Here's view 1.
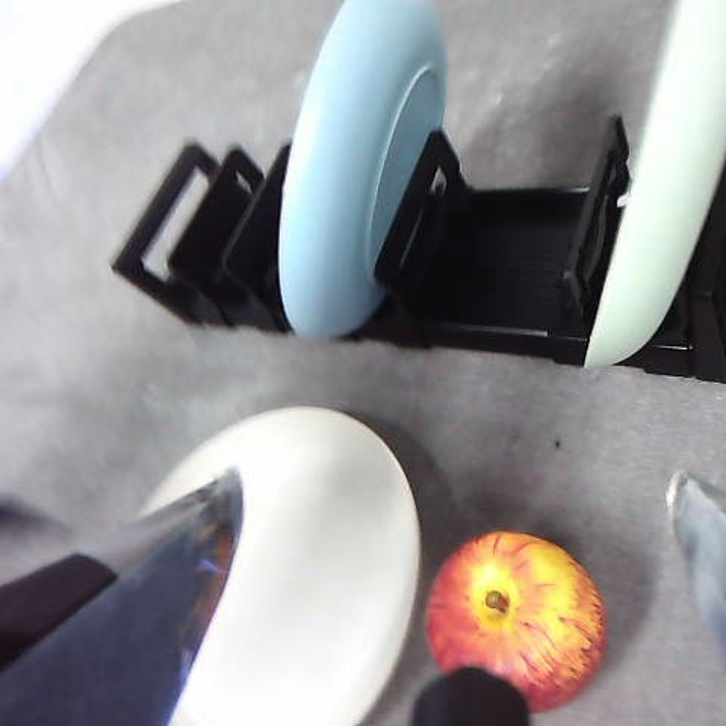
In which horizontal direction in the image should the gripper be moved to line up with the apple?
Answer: right
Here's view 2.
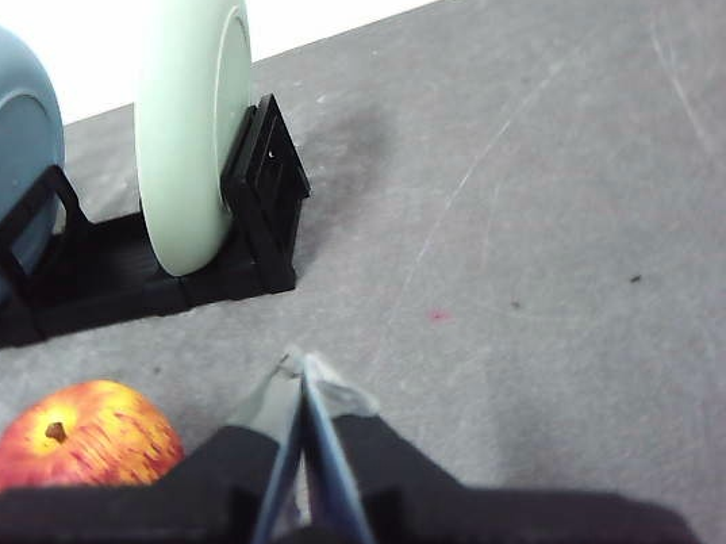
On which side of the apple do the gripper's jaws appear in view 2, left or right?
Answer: right
